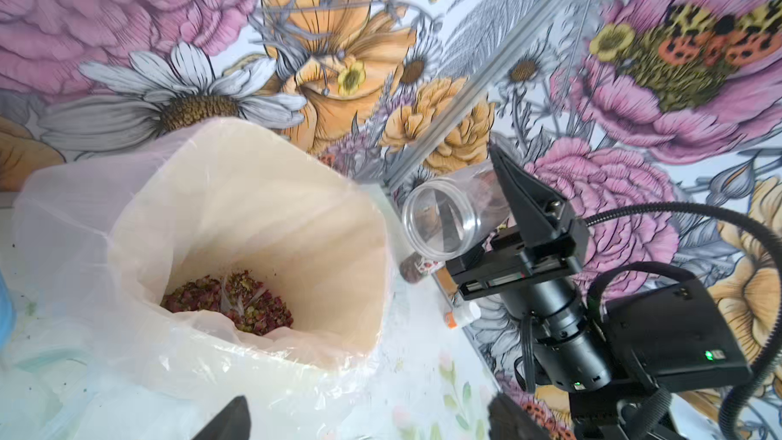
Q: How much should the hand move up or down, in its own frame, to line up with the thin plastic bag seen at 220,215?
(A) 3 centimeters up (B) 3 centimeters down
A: B
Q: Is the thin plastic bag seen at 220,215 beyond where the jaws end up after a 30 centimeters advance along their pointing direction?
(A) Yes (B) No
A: B
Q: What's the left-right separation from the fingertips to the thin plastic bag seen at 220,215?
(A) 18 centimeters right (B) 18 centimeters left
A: B
